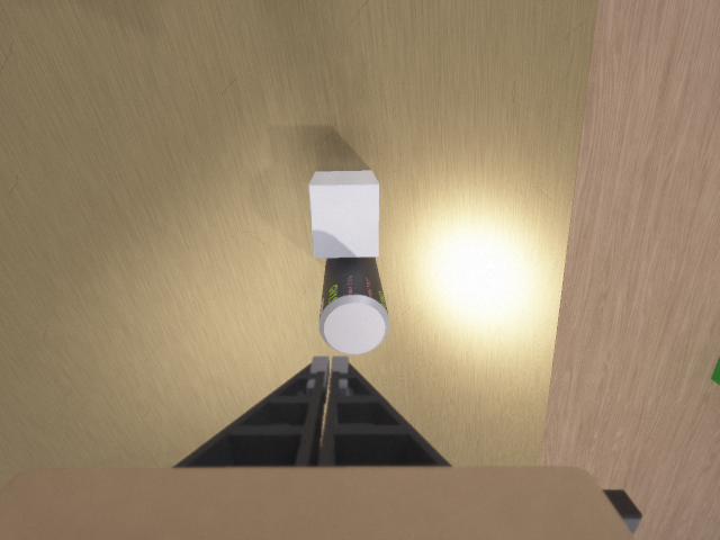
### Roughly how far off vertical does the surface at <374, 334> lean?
about 90°

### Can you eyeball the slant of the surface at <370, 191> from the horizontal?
about 0°

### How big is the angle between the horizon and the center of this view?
about 65°

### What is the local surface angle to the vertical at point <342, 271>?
about 0°

